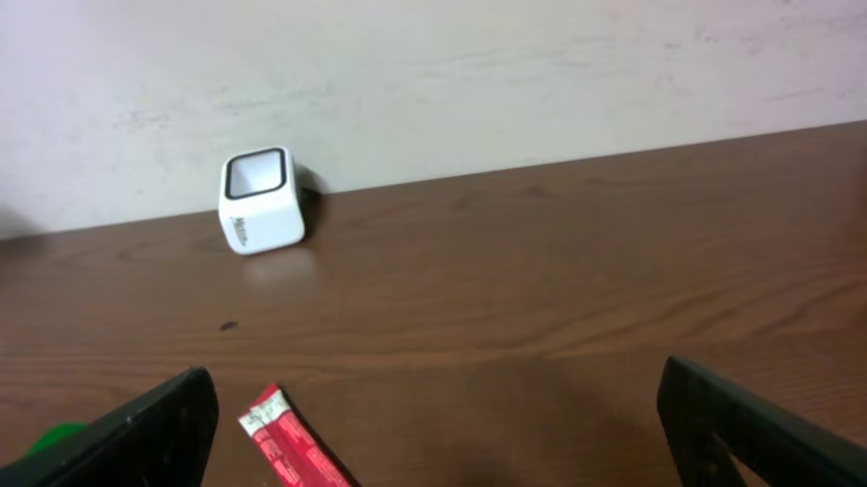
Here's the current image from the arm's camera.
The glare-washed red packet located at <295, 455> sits 8.2 in from the gripper's fingertips.
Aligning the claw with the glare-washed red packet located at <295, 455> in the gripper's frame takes 3.2 in to the left and 6.1 in down.
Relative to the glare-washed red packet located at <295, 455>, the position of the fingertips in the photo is higher.
